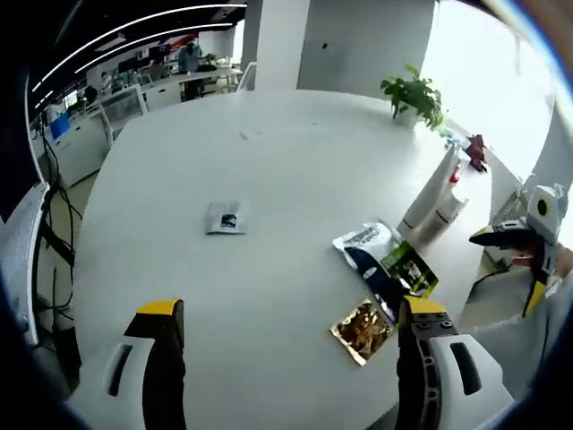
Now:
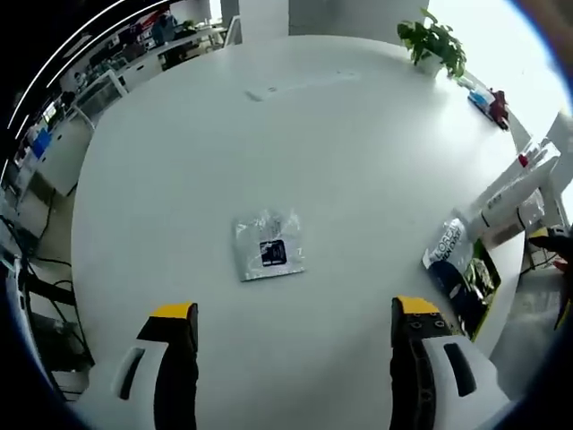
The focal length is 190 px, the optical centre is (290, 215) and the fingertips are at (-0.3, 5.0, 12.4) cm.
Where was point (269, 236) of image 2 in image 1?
[229, 212]
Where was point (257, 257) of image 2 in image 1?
[219, 221]
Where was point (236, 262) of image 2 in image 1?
[205, 223]
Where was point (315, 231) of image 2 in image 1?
[258, 214]
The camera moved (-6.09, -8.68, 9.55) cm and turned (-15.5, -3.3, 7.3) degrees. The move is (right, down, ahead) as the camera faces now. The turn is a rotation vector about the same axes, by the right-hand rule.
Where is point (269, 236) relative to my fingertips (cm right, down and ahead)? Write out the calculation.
Match in image 1: (229, 212)
Lens distortion: small
Corrected for the turn = (229, 212) rotated by (15.5, 3.3, -7.3) degrees = (236, 167)
Shift in y = 167 - 236 = -69 px
Pixels from centre = 167 - 215 = -48 px
Depth = (focal length * move down - pixels from centre * move ahead) / shift = (190 * (-8.68) - (-48) * 9.55) / (-69) = (-1649.2 - (-458.4)) / (-69) = -1190.8 / (-69) = 17.3 cm
Right of the camera = (x - centre x) * depth / focal length = (269 - 290) * 17.3 / 190 = -1.9 cm
Down from the camera = (y - centre y) * depth / focal length = (236 - 215) * 17.3 / 190 = 1.9 cm
Offset = (right, down, depth) - fingertips = (-1.9, 1.9, 17.3) - (-0.3, 5.0, 12.4) = (-1.6, -3.1, 4.9) cm
Between the fingers? no
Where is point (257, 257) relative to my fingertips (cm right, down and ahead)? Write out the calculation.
Match in image 1: (219, 221)
Lens distortion: small
Corrected for the turn = (219, 221) rotated by (15.5, 3.3, -7.3) degrees = (228, 178)
Shift in y = 178 - 257 = -79 px
Pixels from centre = 178 - 215 = -37 px
Depth = (focal length * move down - pixels from centre * move ahead) / shift = (190 * (-8.68) - (-37) * 9.55) / (-79) = (-1649.2 - (-353.35)) / (-79) = -1295.85 / (-79) = 16.4 cm
Right of the camera: about -3.0 cm
Down from the camera: about 3.8 cm
Offset = (right, down, depth) - fingertips = (-3.0, 3.8, 16.4) - (-0.3, 5.0, 12.4) = (-2.7, -1.2, 4.0) cm
Between the fingers? no
